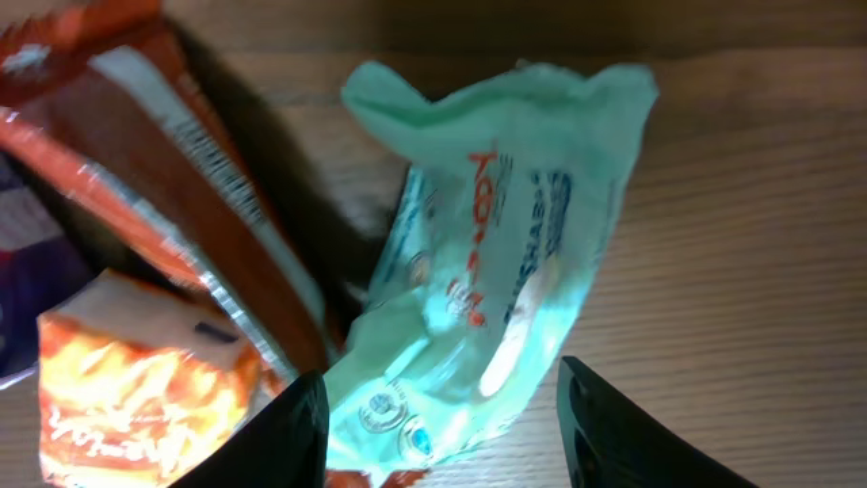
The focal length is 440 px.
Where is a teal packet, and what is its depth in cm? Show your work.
Pixel: (519, 148)
Endpoints: (478, 442), (500, 76)
Apparent span = √((500 − 478)² + (442 − 76)²) = 367 px
Physical span ≈ 9.3 cm
Distance = focal length × physical span ÷ apparent span = 440 × 9.3 ÷ 367 = 11.1 cm
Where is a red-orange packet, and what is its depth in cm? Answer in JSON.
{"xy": [110, 124], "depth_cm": 9.5}
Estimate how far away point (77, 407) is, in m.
0.11
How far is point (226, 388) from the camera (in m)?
0.12
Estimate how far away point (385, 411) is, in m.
0.11
